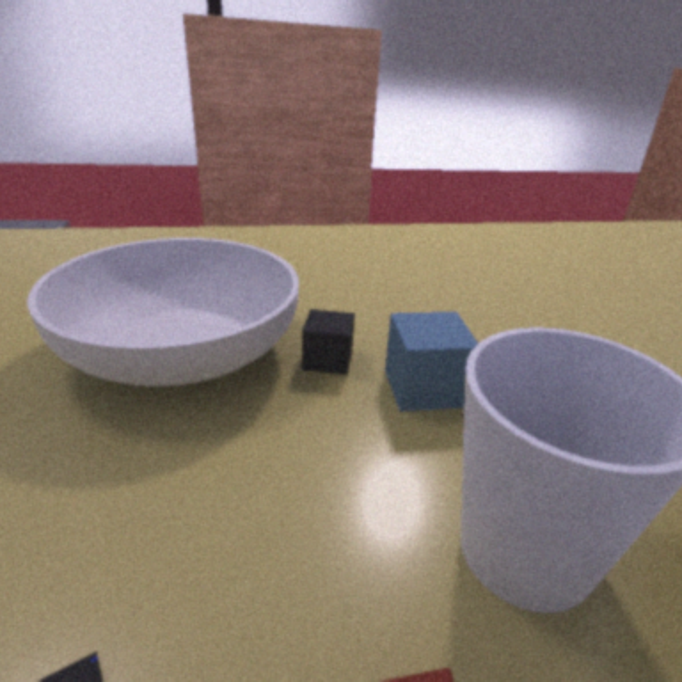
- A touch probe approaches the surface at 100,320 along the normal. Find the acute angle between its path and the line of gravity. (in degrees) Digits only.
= 36
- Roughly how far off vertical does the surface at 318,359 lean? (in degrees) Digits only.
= 0
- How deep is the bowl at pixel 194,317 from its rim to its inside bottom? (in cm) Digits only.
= 4
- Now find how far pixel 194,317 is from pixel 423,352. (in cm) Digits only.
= 18
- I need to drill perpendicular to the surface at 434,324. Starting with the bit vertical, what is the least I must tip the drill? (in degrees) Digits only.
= 0
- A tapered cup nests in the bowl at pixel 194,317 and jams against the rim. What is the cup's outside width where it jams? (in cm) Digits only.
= 15
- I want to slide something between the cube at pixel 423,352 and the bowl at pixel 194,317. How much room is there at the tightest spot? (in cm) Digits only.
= 6
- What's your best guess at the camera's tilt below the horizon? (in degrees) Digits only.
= 31
